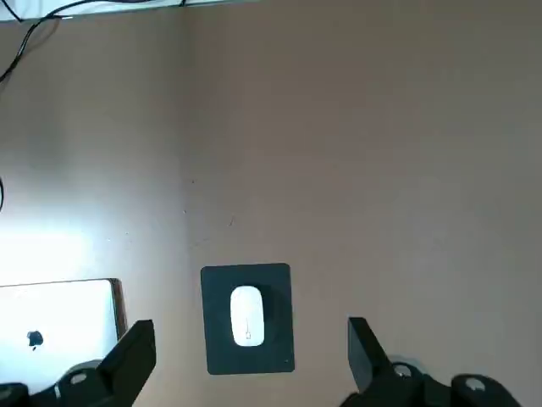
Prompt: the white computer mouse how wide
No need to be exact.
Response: 0.06 m

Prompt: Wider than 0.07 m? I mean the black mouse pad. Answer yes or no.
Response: yes

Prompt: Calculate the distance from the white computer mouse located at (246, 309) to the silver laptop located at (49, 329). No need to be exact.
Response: 0.38 m

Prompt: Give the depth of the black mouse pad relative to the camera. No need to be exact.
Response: 0.61 m

